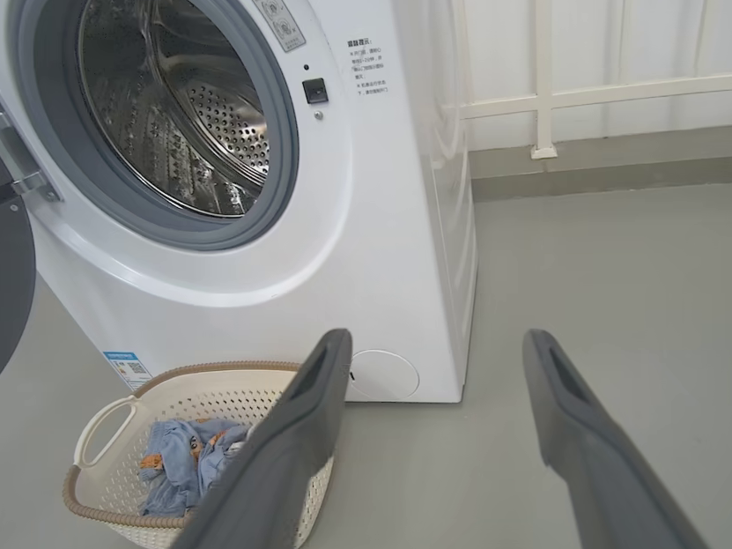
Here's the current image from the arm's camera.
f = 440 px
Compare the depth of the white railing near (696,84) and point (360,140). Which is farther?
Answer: The white railing near (696,84).
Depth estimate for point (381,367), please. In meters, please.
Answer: I'd estimate 0.593 meters.
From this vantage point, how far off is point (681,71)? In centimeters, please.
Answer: Around 99.3 centimeters.
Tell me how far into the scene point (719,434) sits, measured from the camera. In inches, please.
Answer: About 18.8 inches.
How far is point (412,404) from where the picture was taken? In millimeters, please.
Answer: It's 646 millimeters away.
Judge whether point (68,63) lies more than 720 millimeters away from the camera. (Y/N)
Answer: N
